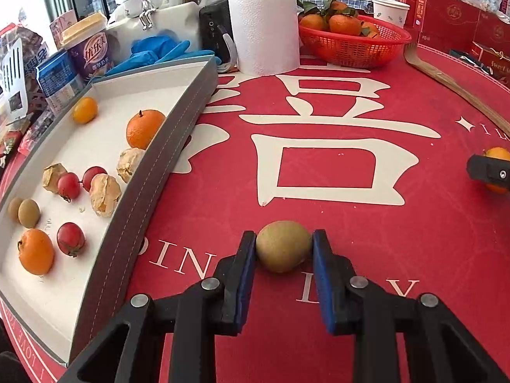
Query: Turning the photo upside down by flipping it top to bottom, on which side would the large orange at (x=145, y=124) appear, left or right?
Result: left
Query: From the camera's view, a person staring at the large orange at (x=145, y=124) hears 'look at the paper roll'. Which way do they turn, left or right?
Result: right
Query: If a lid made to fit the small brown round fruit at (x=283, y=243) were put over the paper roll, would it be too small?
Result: yes
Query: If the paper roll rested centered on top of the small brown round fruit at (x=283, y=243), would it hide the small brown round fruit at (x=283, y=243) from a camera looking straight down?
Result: yes
